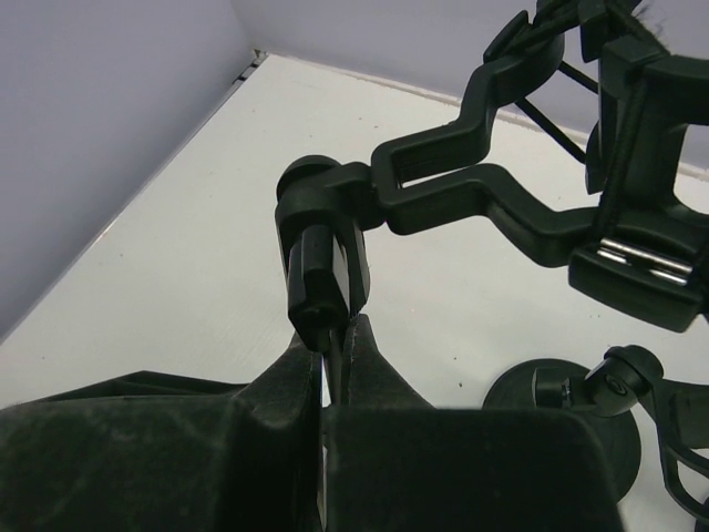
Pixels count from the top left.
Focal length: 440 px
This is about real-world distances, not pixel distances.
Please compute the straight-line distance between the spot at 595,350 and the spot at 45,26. 622 millimetres
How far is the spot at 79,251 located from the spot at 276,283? 305 millimetres
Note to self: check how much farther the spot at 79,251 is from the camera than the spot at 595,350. 202 millimetres
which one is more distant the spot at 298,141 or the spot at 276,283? the spot at 298,141
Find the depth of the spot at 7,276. 508 millimetres
